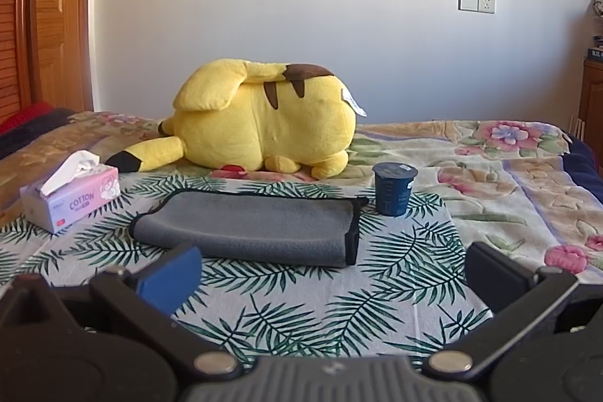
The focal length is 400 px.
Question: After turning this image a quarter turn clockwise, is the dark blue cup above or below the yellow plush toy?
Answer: below

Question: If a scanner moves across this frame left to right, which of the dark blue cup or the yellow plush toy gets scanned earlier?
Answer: the yellow plush toy

